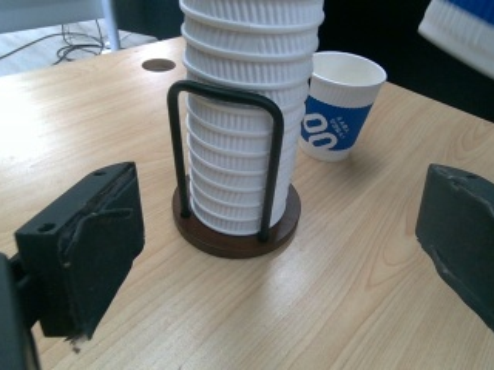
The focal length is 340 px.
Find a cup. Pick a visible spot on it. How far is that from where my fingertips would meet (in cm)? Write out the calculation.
Where the fingertips would meet: at (274, 170), depth ≈ 10.8 cm
Cup: at (331, 134), depth ≈ 33.0 cm
Ahead = object depth - fingertip depth = 33.0 - 10.8 = 22.2 cm
Right of the fingertips ≈ 6.6 cm
Down from the fingertips ≈ -4.5 cm
Distance = √(ahead² + right² + down²) = √(22.2² + 6.6² + (-4.5)²) = 23.6 cm
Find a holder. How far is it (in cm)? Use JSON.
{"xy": [219, 244], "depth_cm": 24.6}
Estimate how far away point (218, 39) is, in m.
0.165
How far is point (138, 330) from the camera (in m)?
0.205
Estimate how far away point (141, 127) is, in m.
0.371
